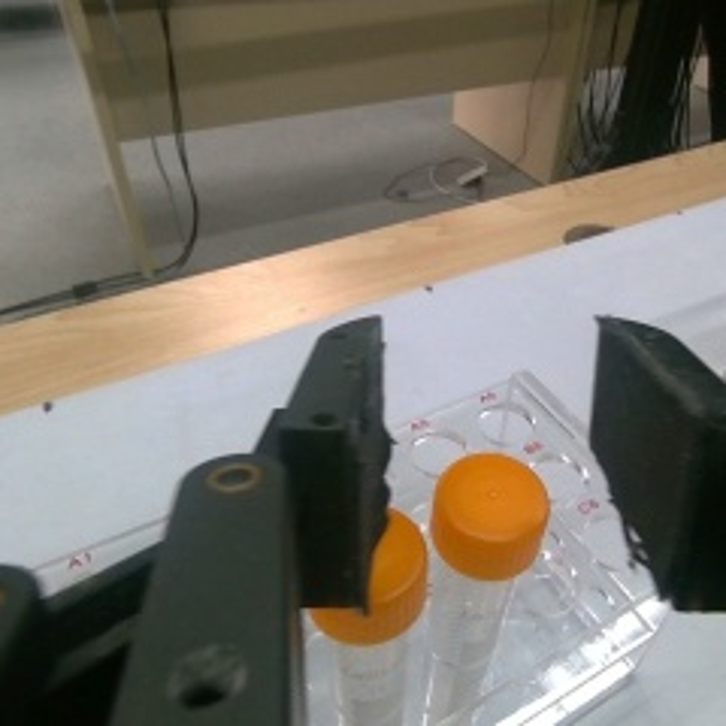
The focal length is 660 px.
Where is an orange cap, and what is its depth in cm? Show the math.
Pixel: (491, 497)
Edge pixels: (479, 579), (500, 453)
Size in pixels = √((500 - 479)² + (579 - 453)²) = 128 px
Actual size ≈ 2.3 cm
Depth = focal length × actual size / size in pixels = 660 × 2.3 / 128 = 11.9 cm
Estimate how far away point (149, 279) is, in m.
1.541
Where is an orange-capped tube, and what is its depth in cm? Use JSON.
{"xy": [367, 633], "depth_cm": 9.8}
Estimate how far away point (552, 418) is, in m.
0.199
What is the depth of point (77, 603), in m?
0.064
